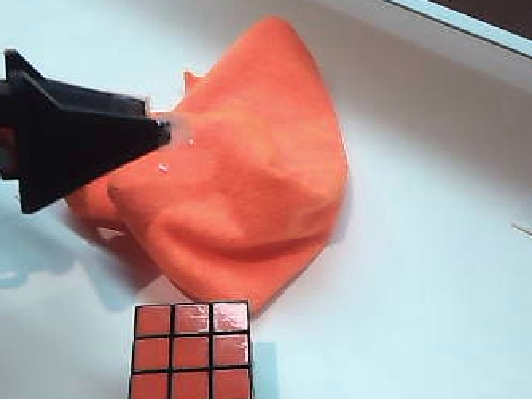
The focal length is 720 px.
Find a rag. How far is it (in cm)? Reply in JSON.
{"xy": [238, 187], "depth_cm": 42.4}
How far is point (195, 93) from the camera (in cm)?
51.3
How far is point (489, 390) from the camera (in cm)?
38.6
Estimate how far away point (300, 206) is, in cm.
43.0
